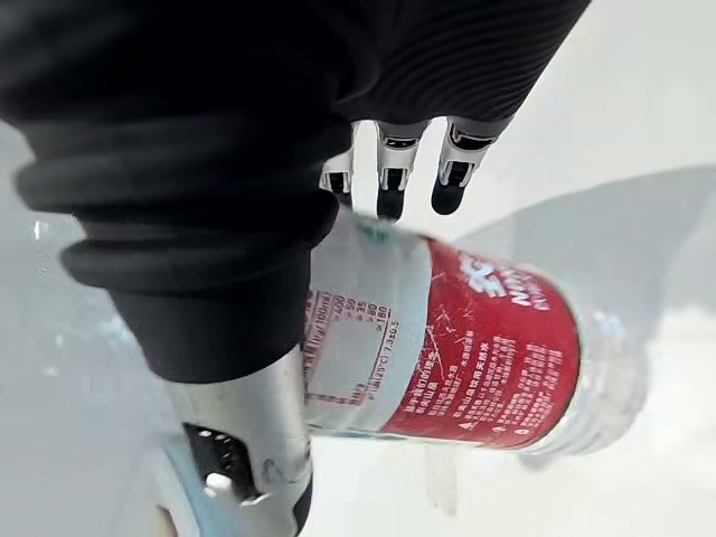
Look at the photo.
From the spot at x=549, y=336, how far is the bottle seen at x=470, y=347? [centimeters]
2.6
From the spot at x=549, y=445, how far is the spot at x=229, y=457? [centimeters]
9.3
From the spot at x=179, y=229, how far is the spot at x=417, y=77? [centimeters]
5.3
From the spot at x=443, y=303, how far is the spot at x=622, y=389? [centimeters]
6.5
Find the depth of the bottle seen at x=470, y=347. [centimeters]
8.3
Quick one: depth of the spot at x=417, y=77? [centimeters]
6.6
